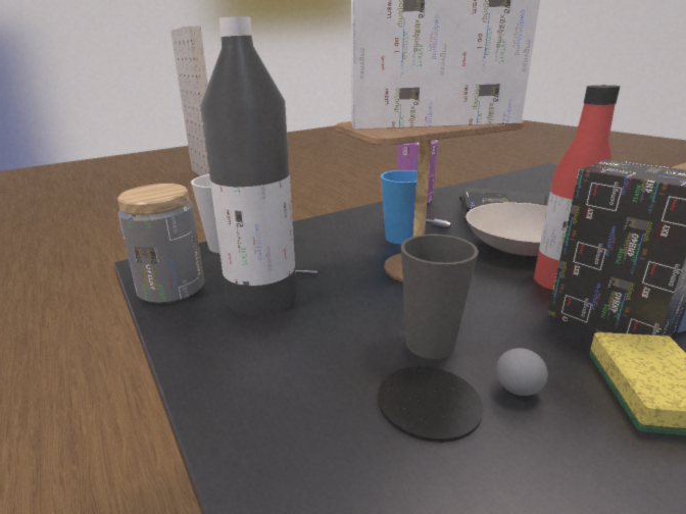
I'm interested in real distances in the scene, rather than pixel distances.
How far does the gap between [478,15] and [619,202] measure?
8.95 inches

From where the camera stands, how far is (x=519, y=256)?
0.663 m

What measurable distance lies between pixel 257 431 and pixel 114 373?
1227 mm

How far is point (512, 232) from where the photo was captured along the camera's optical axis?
73.5cm

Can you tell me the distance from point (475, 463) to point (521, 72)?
38.7 cm

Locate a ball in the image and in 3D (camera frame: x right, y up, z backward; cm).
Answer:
(522, 371), at (14.6, -9.5, -38.6)

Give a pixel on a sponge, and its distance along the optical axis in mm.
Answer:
(663, 387), 379 mm

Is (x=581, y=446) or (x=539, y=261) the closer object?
(x=581, y=446)

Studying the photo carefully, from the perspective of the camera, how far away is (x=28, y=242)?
235.9 cm

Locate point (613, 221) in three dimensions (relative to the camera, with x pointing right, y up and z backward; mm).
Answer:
(251, 33, -447)

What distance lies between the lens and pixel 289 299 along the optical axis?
0.537 m

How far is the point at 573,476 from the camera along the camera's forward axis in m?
0.332

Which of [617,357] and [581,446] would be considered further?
[617,357]

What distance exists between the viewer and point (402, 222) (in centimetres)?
68.7

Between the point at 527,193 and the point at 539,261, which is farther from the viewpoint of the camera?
the point at 527,193

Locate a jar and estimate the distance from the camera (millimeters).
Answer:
[161,242], 506 millimeters

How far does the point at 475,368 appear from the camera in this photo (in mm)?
438

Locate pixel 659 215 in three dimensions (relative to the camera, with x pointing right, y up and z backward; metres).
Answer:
(0.273, 0.036, -0.418)

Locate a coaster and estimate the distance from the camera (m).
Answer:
(430, 404), 0.389 m

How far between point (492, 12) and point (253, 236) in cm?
33.1

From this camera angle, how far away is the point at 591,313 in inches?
19.22
